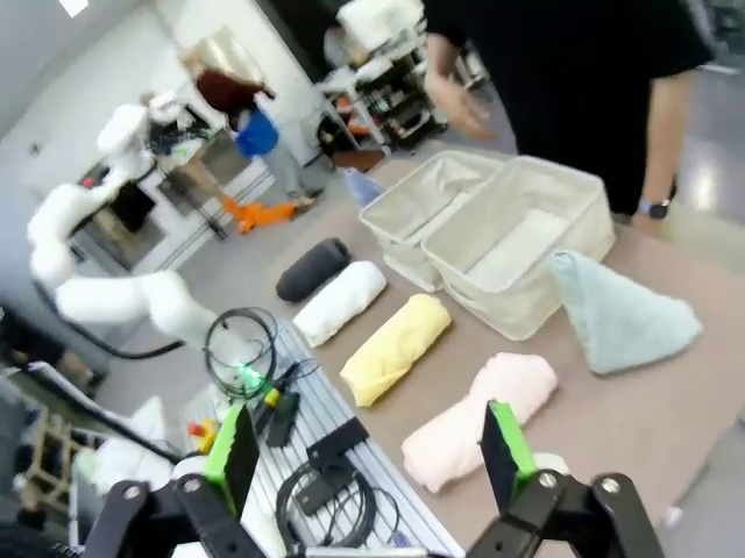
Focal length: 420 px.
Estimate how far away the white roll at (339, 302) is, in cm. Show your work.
True size ≈ 20.5 cm
Edges: (304, 334), (377, 269)
Size in the image = √((377 − 304)² + (334 − 269)²) = 98 px
Depth = focal length × true size / size in the image = 420 × 20.5 / 98 = 87.9 cm
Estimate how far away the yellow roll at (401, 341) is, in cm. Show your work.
True size ≈ 21.7 cm
Edges: (352, 391), (441, 302)
Size in the image = √((441 − 352)² + (391 − 302)²) = 126 px
Depth = focal length × true size / size in the image = 420 × 21.7 / 126 = 72.3 cm
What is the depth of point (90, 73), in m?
3.12
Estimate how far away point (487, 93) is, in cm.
339.9
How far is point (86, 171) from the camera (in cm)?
344.7
